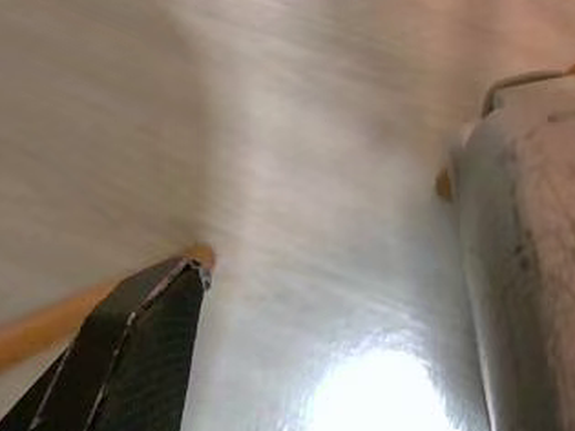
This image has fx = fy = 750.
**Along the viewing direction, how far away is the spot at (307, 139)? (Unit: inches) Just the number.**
21.3

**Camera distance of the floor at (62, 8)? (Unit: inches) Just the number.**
22.3

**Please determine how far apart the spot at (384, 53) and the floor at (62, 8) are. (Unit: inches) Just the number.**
9.4

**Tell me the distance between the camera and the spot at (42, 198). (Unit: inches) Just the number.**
22.5

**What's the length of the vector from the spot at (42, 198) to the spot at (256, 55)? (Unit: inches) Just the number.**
7.4

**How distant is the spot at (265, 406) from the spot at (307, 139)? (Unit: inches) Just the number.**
7.8

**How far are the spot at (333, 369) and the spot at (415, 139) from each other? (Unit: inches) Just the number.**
7.0

